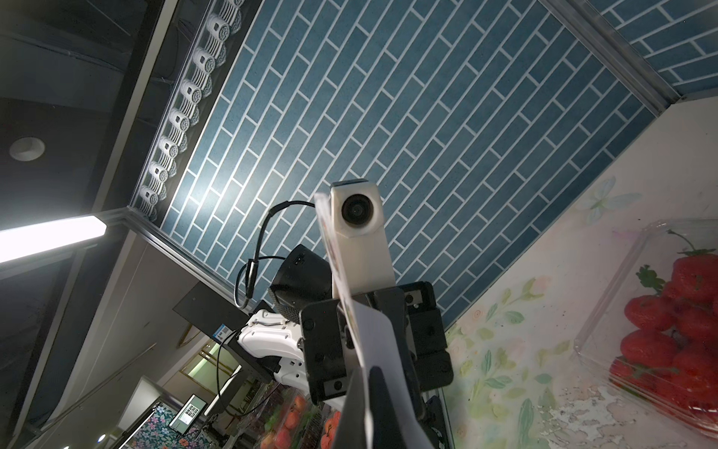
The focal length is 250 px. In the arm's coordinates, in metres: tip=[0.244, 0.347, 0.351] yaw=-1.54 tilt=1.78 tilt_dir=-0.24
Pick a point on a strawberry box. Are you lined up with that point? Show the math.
Strawberry box: at (647, 342)
Where the gripper would land if lowered vertically: below the picture
Gap right in the picture ≈ 0.127 m
Gap up in the picture ≈ 0.159 m
Picture right, in the arm's axes = (cos(yaw), sin(yaw)) = (cos(-1.54), sin(-1.54)) = (0.031, -1.000)
Picture up, in the arm's axes = (-sin(yaw), cos(yaw)) = (1.000, 0.031)
Move = gap right × picture right + gap up × picture up = 0.127 × (0.031, -1.000) + 0.159 × (1.000, 0.031) = (0.163, -0.122) m
New position = tip + move = (0.244, 0.347) + (0.163, -0.122) = (0.407, 0.225) m
Distance to move = √(0.163² + (-0.122)²) = 0.204 m
Lined up (within 0.02 m)? 0.204 ≥ 0.02, so no
